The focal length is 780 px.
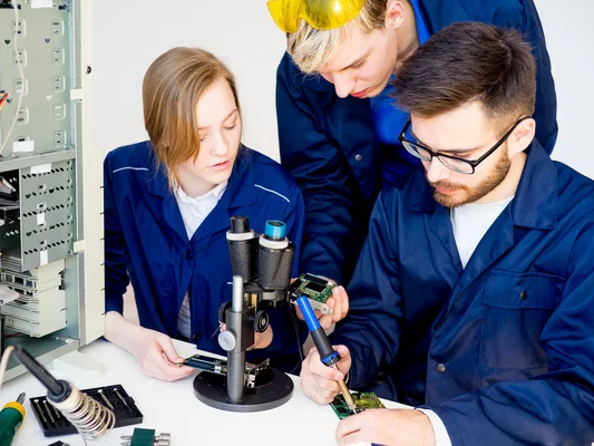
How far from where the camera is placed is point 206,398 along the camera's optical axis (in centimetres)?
143

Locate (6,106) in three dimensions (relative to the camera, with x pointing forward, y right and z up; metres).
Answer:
(1.34, -0.50, 0.20)

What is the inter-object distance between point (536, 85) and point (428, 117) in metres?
0.42

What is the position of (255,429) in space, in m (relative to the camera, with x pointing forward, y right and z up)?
(1.35, -0.07, -0.36)

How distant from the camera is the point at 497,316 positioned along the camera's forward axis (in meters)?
1.60

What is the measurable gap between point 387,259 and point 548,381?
500mm

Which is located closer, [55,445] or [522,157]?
[55,445]

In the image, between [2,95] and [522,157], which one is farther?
[522,157]

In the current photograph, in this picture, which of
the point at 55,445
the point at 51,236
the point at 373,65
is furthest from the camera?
the point at 373,65

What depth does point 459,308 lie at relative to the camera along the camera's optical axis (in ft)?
5.41

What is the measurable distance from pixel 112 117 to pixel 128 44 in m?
0.37

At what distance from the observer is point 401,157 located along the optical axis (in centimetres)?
213

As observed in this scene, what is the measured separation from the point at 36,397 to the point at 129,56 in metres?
2.64

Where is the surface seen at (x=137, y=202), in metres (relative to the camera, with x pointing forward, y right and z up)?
(2.01, -0.41, 0.05)

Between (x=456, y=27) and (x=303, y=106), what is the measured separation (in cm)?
64

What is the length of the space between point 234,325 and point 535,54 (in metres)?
0.98

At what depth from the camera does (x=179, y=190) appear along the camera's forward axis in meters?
2.00

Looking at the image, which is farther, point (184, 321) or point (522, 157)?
point (184, 321)

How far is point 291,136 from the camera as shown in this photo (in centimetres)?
219

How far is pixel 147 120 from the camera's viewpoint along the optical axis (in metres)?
1.94

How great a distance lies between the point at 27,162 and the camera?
1379 mm

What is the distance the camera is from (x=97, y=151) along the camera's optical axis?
60.4 inches

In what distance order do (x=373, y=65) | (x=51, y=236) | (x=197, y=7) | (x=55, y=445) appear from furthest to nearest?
(x=197, y=7), (x=373, y=65), (x=51, y=236), (x=55, y=445)
